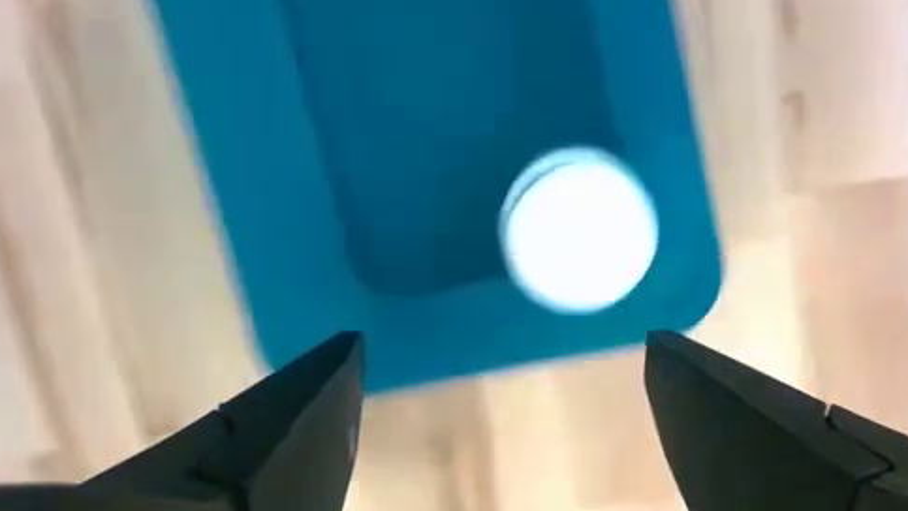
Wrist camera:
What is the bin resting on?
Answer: a wooden surface
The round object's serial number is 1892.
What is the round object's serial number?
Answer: The round object's serial number is 1892.
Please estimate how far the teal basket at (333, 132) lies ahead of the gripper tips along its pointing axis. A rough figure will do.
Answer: 5 in
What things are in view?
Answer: A blue-teal tray or bin, a round white object, a light wooden surface and two gripper fingers are in view.
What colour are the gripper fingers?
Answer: The gripper fingers are black.
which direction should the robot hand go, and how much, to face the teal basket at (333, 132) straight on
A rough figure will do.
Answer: Left: 2 in / up: 1 in
